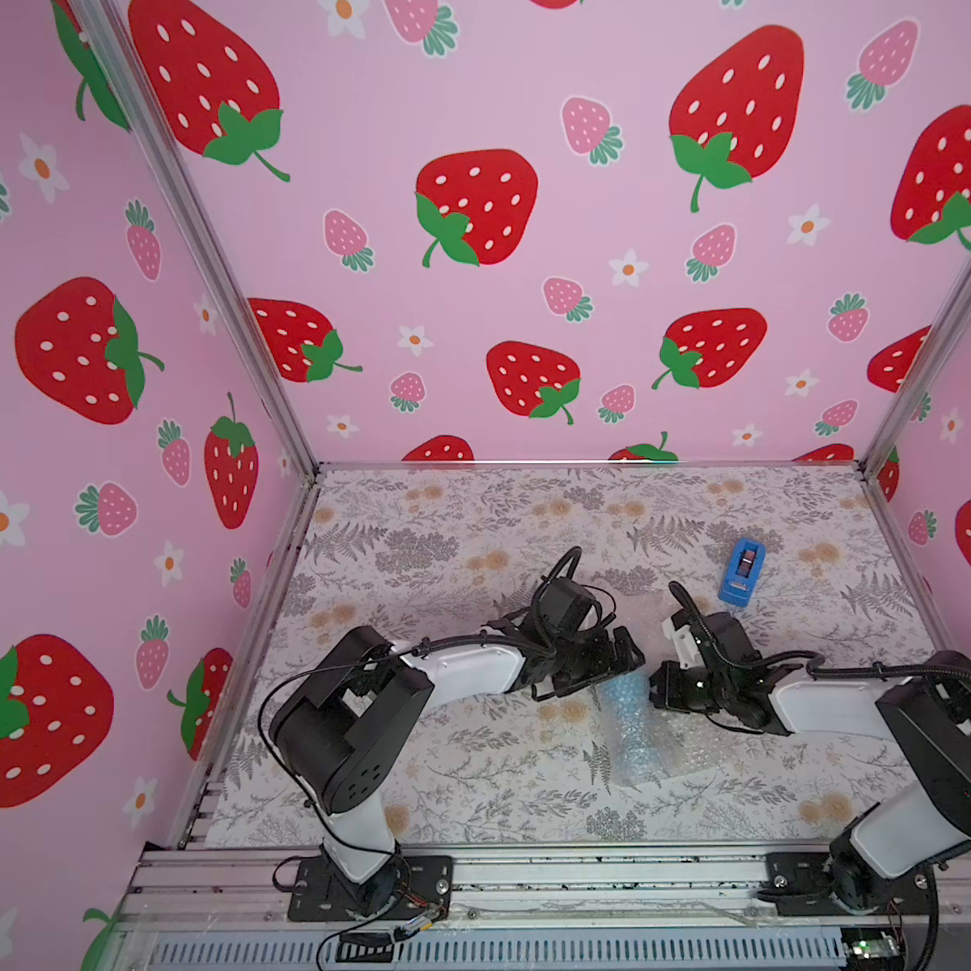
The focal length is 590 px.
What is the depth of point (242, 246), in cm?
92.5
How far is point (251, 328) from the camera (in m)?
1.01
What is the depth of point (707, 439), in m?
1.23
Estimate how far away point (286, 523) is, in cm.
120.2
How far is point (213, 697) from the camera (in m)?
0.94
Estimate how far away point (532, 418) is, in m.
1.19
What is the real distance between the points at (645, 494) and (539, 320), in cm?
39.8
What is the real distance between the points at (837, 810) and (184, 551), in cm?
100.3
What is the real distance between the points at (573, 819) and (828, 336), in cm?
90.3
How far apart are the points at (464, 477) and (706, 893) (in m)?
0.83
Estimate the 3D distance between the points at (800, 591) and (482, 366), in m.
0.71
